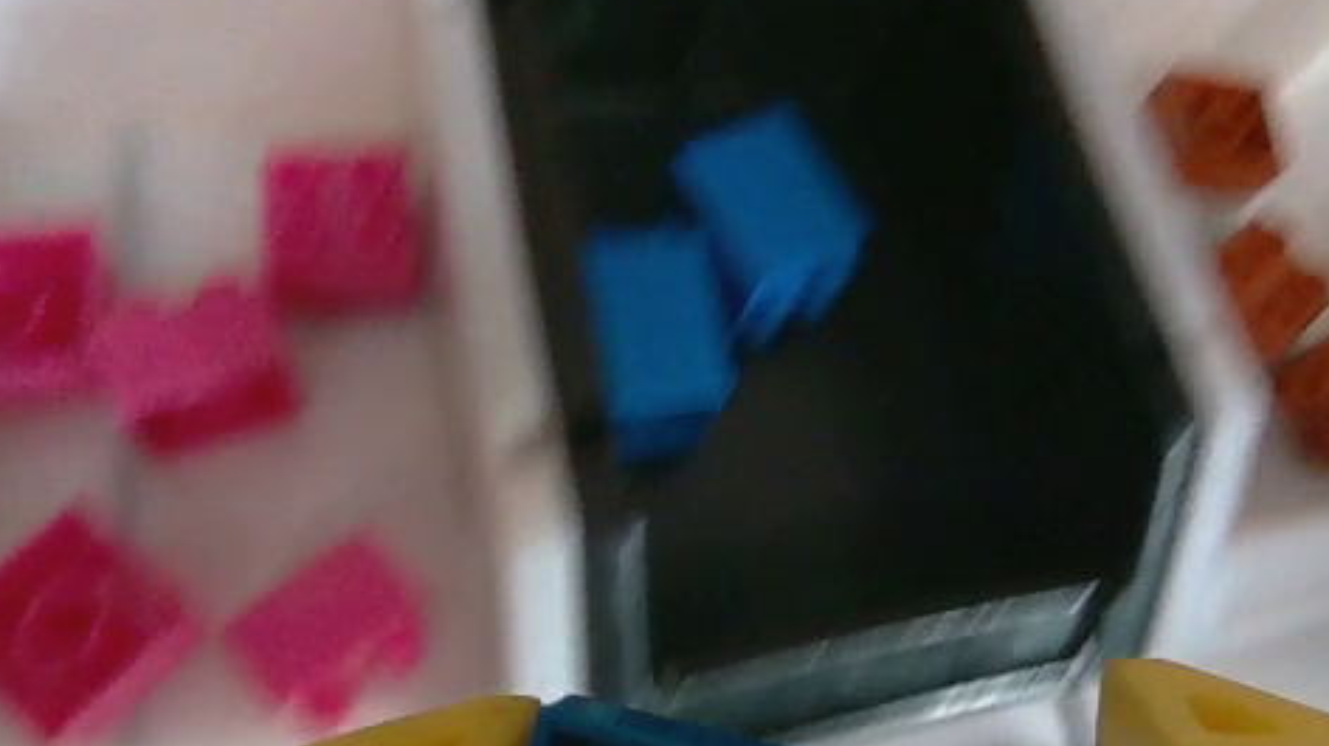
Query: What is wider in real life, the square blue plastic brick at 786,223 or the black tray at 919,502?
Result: the black tray
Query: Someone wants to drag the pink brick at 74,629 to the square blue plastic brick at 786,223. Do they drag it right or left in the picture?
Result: right
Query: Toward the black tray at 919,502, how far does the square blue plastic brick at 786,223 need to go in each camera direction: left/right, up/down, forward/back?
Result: 3.2 centimetres to the right, then 6.6 centimetres down, then 1.2 centimetres forward
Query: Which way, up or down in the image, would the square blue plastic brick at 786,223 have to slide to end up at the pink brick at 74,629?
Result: down
